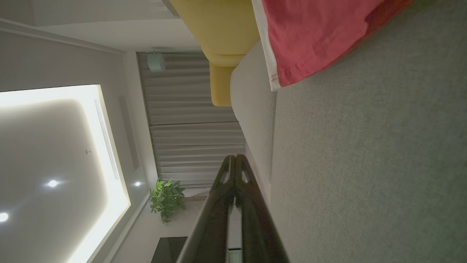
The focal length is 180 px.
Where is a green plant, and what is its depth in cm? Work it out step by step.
Position in the image: (166, 199)
Endpoints: (150, 201), (182, 199)
Apparent span = √((182 − 150)² + (201 − 199)²) = 32 px
True span ≈ 59.6 cm
Depth = focal length × true span / apparent span = 180 × 59.6 / 32 = 335.2 cm
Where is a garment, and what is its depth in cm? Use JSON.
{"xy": [313, 36], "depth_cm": 14.7}
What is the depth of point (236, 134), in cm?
392.6
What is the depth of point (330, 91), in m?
0.185
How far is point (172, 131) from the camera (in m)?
3.860
